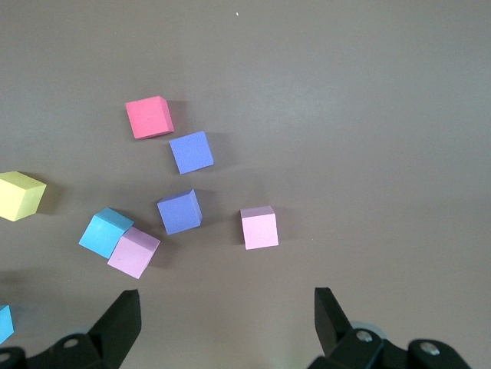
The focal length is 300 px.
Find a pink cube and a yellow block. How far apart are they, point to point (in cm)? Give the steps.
Pink cube: pixel (149, 114), depth ~ 49.6 cm
Yellow block: pixel (21, 192), depth ~ 50.5 cm
Difference in the image plane ~ 25.9 cm
Depth difference = 50.5 - 49.6 = 0.9 cm
Total distance = sqrt(difference in the image plane**2 + depth difference**2) = sqrt(25.9**2 + 0.9**2) = 25.9 cm
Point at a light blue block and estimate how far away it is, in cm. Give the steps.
Position in the image: (108, 224)
Opposite edges: (95, 252), (117, 213)
Span in the image = sqrt((117 - 95)**2 + (252 - 213)**2) = 45 px
True span ~ 7.9 cm
Depth = focal length * true span / span in the image = 300 * 7.9 / 45 = 52.7 cm
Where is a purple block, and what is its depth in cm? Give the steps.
Position in the image: (258, 219)
Opposite edges: (257, 208), (262, 247)
Span in the image = sqrt((262 - 257)**2 + (247 - 208)**2) = 39 px
True span ~ 7.3 cm
Depth = focal length * true span / span in the image = 300 * 7.3 / 39 = 56.2 cm
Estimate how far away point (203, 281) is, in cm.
61.0
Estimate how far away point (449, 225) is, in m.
0.62
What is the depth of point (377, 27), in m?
0.55
